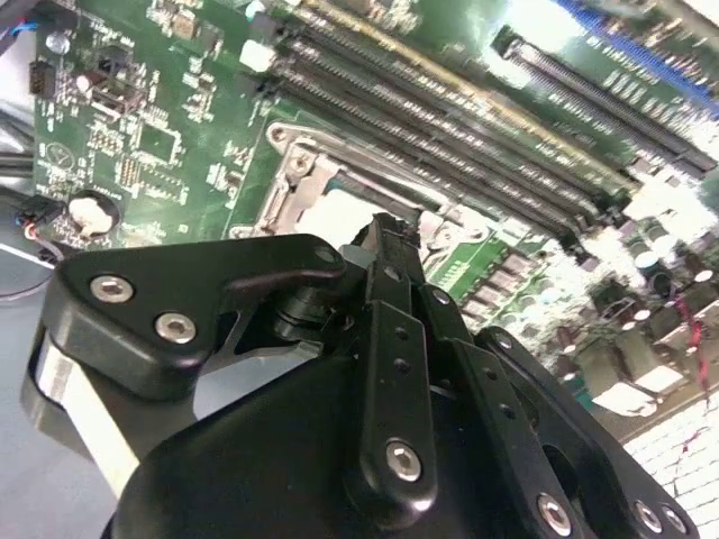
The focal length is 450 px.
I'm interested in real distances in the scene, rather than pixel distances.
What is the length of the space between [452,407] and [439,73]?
11.9 centimetres

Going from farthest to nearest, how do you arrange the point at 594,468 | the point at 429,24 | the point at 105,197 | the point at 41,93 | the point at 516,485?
the point at 105,197, the point at 41,93, the point at 429,24, the point at 594,468, the point at 516,485

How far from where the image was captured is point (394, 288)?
0.115m

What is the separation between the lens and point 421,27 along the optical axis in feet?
0.491

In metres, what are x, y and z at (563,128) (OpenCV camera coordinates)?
(0.077, -0.052, 0.165)

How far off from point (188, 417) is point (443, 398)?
49mm

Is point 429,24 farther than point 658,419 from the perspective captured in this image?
No

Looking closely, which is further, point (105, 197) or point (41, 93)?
point (105, 197)

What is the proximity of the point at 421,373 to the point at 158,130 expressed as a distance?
0.517ft

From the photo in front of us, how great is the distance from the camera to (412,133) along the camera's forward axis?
170mm

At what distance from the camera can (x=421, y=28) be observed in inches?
5.91

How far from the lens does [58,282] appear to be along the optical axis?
0.066 meters

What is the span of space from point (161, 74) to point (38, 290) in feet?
0.398

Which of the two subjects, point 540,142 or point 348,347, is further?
point 540,142

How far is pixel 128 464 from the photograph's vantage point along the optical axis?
61mm

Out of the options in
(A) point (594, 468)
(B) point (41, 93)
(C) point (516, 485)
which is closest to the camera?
(C) point (516, 485)

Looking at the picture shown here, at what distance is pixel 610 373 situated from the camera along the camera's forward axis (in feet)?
0.691

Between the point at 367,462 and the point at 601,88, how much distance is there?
0.497ft

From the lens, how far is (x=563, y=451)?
9.5 centimetres

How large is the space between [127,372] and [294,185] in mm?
132

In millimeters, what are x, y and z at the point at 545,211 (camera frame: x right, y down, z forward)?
(78, -23, 185)

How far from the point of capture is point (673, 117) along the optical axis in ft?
0.520

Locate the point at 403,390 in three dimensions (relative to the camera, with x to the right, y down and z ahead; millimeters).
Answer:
(8, 21, 76)
